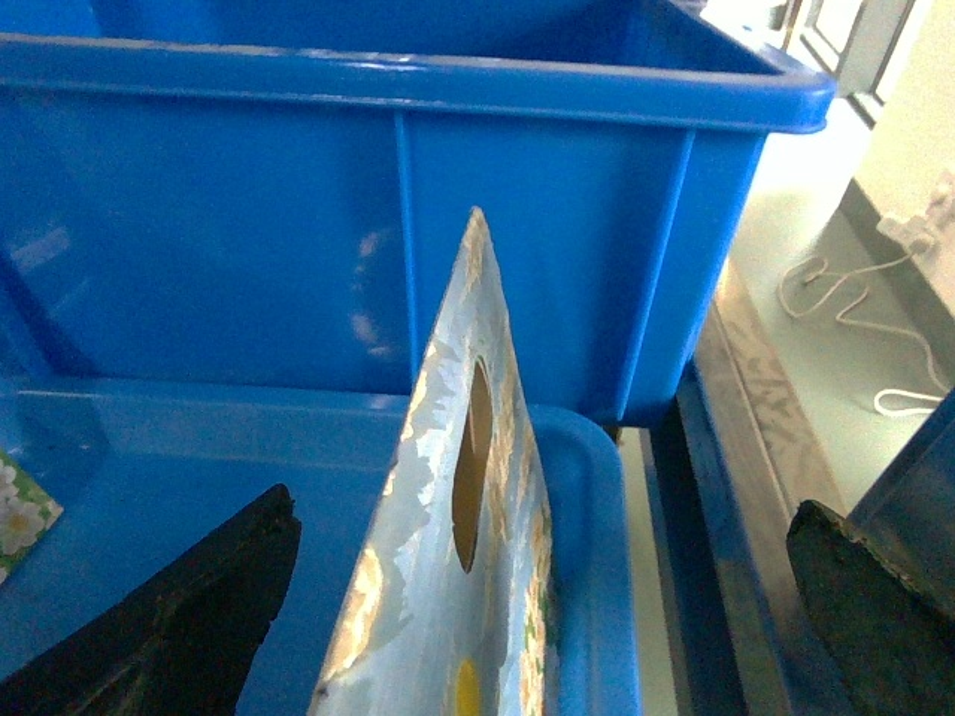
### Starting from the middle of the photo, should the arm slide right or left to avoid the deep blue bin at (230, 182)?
Right

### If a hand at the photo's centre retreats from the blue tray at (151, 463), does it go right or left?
Right

